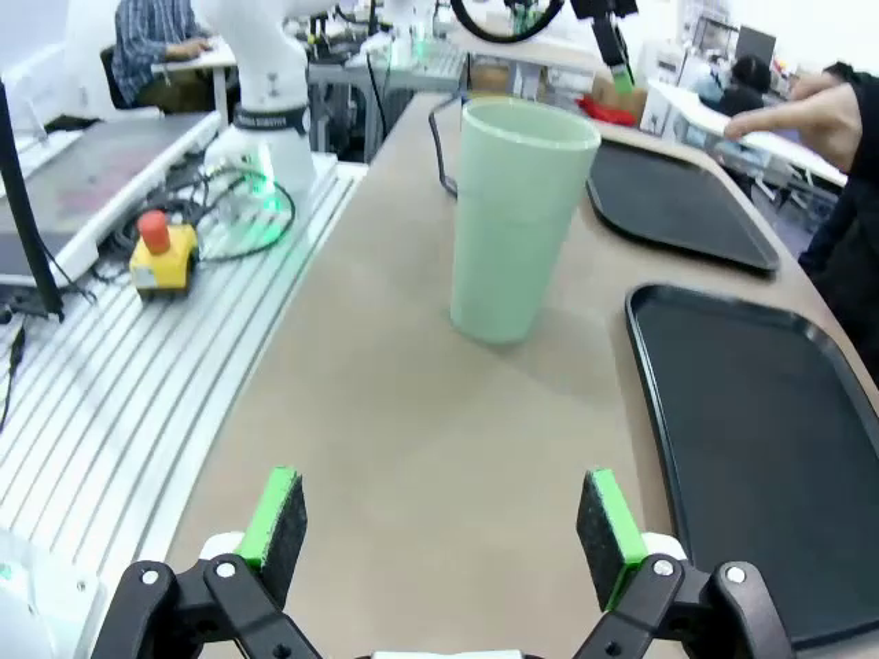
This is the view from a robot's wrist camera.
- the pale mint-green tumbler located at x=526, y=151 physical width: 2.9 inches
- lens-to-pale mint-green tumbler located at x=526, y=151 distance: 10.3 inches
